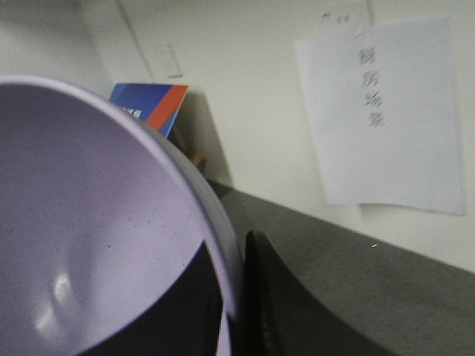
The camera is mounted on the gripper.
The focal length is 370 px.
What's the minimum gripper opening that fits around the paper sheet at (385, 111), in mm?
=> 246
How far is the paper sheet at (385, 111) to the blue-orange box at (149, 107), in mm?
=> 669
